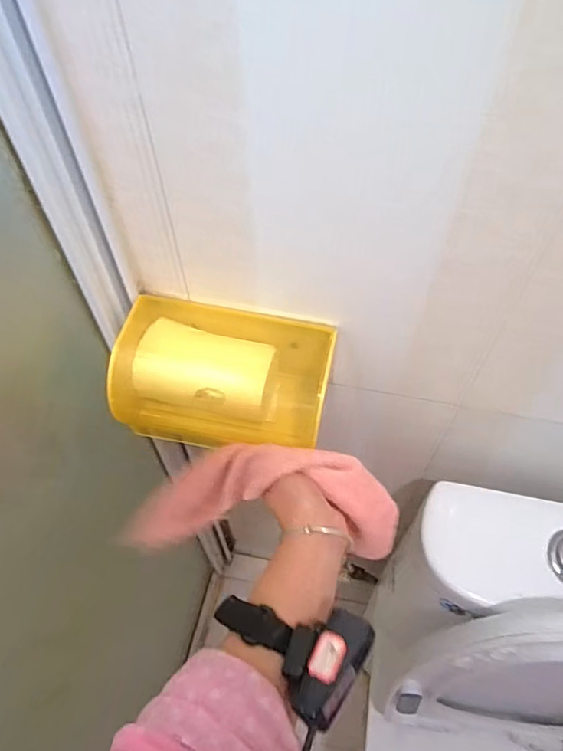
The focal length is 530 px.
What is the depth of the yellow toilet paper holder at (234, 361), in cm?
54.1
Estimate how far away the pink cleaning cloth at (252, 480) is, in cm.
51.2
